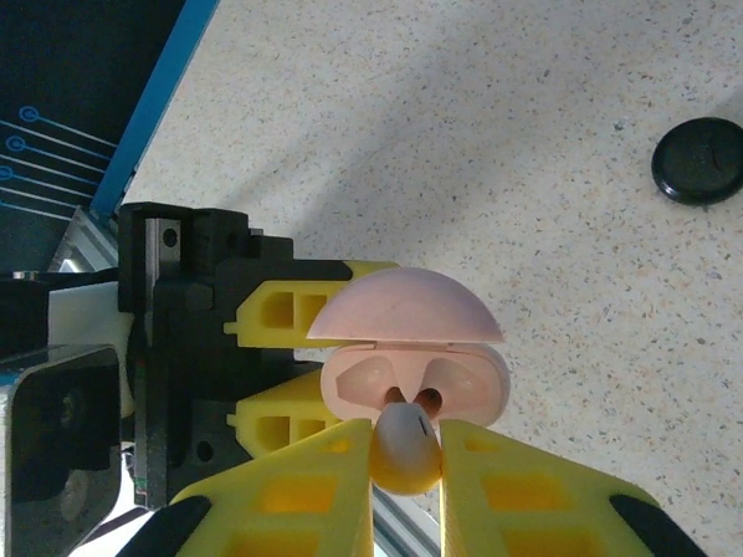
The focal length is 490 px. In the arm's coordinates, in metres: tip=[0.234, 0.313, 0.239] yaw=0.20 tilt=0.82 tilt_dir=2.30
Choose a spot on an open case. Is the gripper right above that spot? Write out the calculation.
Open case: at (416, 381)
Spot straight below the gripper: (406, 444)
Offset right in the image ~ -0.006 m (measured parallel to the ground, though from here the point appears right of the landing spot)
Offset up in the image ~ 0.011 m
Image right, in the arm's axes = (cos(yaw), sin(yaw)) = (cos(0.20), sin(0.20)) = (0.980, 0.199)
Image up, in the arm's axes = (-sin(yaw), cos(yaw)) = (-0.199, 0.980)
Move = offset right * image right + offset up * image up = -0.006 * (0.980, 0.199) + 0.011 * (-0.199, 0.980) = (-0.008, 0.010) m
Goal = tip + move = (0.234, 0.313) + (-0.008, 0.010) = (0.226, 0.323) m
Distance to move = sqrt((-0.008)**2 + 0.010**2) = 0.013 m
Lined up (within 0.02 m)? 0.013 < 0.02, so yes
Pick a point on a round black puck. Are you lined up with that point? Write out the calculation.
Round black puck: at (703, 159)
Spot straight below the gripper: (406, 444)
Offset right in the image ~ 0.073 m
Offset up in the image ~ 0.124 m
Image right, in the arm's axes = (cos(yaw), sin(yaw)) = (cos(0.20), sin(0.20)) = (0.980, 0.199)
Image up, in the arm's axes = (-sin(yaw), cos(yaw)) = (-0.199, 0.980)
Move = offset right * image right + offset up * image up = 0.073 * (0.980, 0.199) + 0.124 * (-0.199, 0.980) = (0.047, 0.136) m
Goal = tip + move = (0.234, 0.313) + (0.047, 0.136) = (0.281, 0.449) m
Distance to move = sqrt(0.047**2 + 0.136**2) = 0.144 m
Lined up (within 0.02 m)? 0.144 >= 0.02, so no
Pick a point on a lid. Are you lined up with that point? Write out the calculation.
Lid: at (404, 310)
Spot straight below the gripper: (406, 444)
Offset right in the image ~ -0.004 m
Offset up in the image ~ 0.027 m
Image right, in the arm's axes = (cos(yaw), sin(yaw)) = (cos(0.20), sin(0.20)) = (0.980, 0.199)
Image up, in the arm's axes = (-sin(yaw), cos(yaw)) = (-0.199, 0.980)
Move = offset right * image right + offset up * image up = -0.004 * (0.980, 0.199) + 0.027 * (-0.199, 0.980) = (-0.009, 0.026) m
Goal = tip + move = (0.234, 0.313) + (-0.009, 0.026) = (0.225, 0.339) m
Distance to move = sqrt((-0.009)**2 + 0.026**2) = 0.028 m
Lined up (within 0.02 m)? 0.028 >= 0.02, so no
